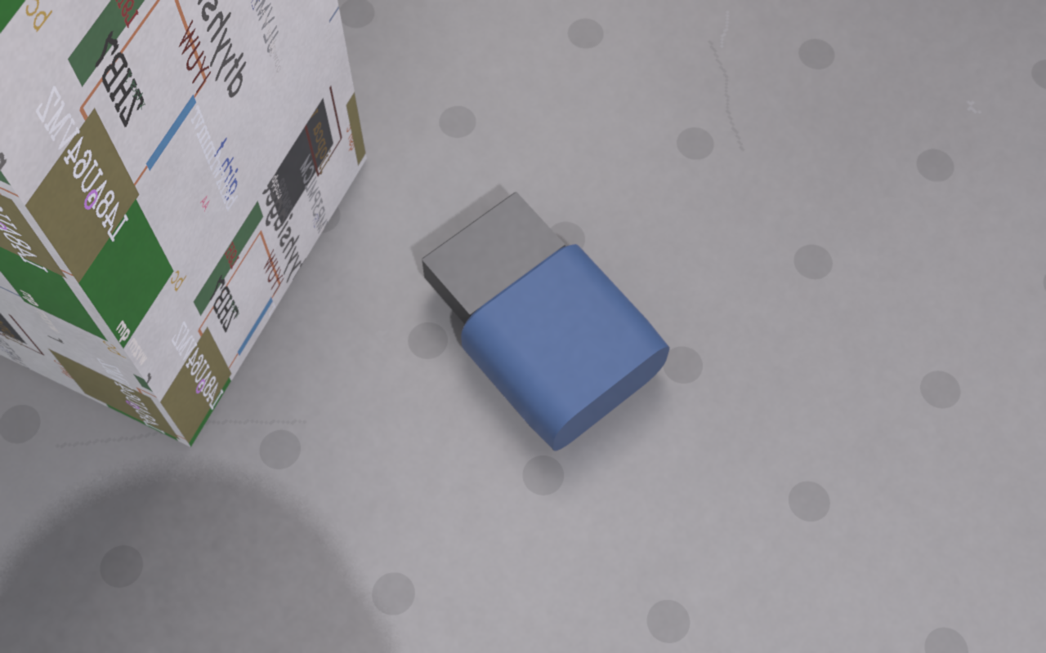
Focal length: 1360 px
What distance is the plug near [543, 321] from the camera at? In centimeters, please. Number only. 23.2
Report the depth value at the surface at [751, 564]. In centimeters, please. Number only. 23.1
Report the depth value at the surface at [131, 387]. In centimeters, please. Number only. 21.6
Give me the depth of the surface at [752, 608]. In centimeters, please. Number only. 22.9
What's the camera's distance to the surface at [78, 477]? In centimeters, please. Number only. 23.6
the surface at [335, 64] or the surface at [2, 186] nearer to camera surface at [2, 186]
